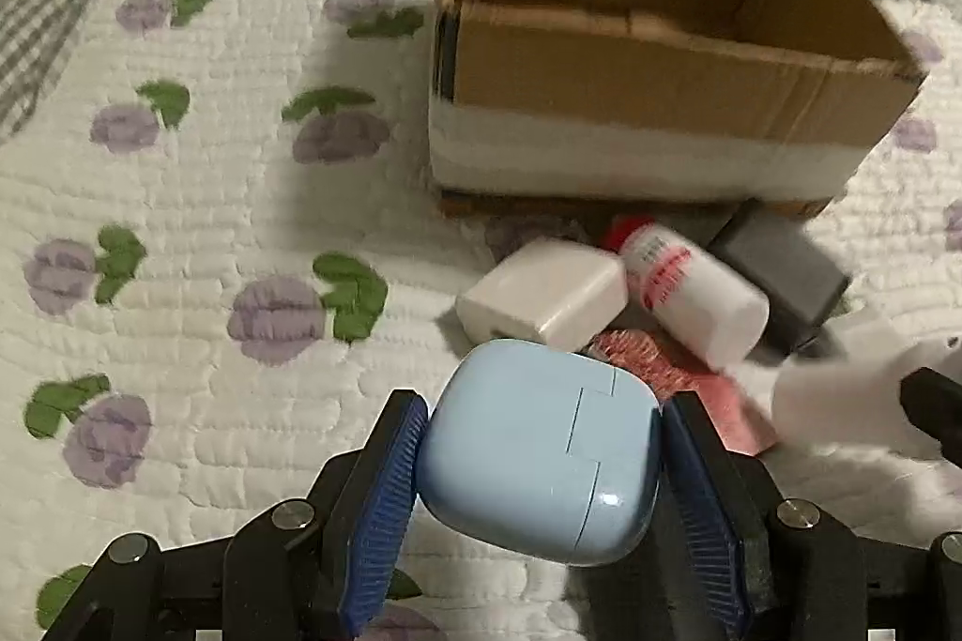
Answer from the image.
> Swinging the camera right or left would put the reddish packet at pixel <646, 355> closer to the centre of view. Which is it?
right
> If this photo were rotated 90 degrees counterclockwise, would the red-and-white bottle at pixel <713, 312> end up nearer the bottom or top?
top
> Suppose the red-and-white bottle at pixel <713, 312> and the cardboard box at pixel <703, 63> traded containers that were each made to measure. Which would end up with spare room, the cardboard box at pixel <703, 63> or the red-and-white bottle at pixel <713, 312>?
the red-and-white bottle
